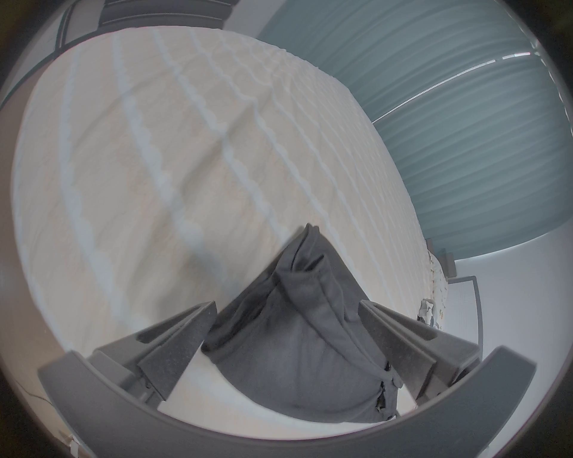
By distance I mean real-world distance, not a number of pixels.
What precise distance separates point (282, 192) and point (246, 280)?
0.11 meters

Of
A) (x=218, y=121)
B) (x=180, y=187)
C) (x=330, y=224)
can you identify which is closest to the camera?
(x=180, y=187)

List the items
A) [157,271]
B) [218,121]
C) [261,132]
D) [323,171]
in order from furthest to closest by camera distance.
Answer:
1. [323,171]
2. [261,132]
3. [218,121]
4. [157,271]

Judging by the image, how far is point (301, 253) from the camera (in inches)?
6.59

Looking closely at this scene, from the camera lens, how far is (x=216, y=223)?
12.8 cm

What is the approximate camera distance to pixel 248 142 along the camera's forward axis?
170mm

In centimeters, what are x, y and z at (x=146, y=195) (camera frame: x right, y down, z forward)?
(-10.9, -2.6, 9.4)

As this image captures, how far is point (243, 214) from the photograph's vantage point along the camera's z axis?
0.15 m

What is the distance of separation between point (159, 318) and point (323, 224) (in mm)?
208

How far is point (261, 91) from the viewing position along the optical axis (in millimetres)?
206

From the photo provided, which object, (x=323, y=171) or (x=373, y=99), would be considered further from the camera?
(x=373, y=99)

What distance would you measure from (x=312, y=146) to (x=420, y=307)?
0.85m

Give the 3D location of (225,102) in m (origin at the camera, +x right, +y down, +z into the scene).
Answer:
(-0.080, -0.168, 0.161)

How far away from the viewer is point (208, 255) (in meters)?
0.12

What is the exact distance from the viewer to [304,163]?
22.4 centimetres

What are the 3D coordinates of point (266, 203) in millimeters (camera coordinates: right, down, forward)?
(-21, -28, 166)

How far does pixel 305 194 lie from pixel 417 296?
75.3 cm

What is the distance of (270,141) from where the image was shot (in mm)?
193

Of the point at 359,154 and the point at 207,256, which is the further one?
the point at 359,154

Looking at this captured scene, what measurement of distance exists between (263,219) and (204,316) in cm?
10.7

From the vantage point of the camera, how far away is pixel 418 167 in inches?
41.68

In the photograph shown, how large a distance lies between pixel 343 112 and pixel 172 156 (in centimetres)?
60.2
